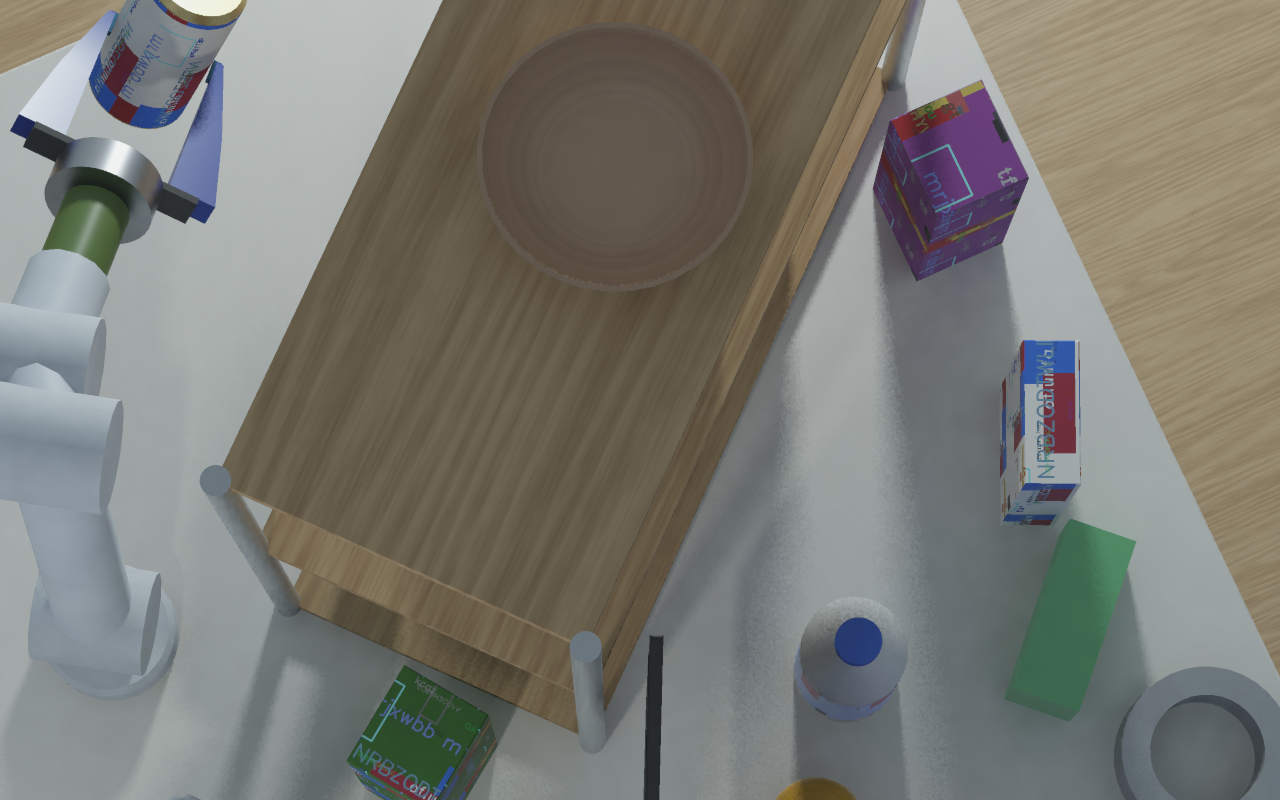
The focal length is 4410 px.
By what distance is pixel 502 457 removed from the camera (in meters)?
2.440

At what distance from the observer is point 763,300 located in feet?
8.939

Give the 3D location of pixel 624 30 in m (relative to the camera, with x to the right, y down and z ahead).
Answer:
(-0.009, -0.205, 2.446)

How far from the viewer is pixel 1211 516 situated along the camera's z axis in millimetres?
3923

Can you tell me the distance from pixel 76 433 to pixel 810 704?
627 millimetres

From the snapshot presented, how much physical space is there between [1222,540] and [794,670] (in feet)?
3.469

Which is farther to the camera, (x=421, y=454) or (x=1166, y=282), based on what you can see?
(x=1166, y=282)

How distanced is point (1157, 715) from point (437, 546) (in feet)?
2.209

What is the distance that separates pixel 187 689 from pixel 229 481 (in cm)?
55.1

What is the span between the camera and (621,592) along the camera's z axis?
2693mm

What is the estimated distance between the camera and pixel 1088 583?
290.6 centimetres

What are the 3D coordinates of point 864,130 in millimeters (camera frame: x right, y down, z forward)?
(153, -184, 3014)

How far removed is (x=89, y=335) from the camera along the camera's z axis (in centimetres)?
257.9

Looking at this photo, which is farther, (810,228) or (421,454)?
(810,228)

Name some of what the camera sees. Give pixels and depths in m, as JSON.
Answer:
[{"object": "box", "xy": [423, 743], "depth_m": 2.748}]

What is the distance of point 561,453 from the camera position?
2.440m

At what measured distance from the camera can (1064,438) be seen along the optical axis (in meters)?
2.810

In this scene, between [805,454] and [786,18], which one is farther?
[805,454]
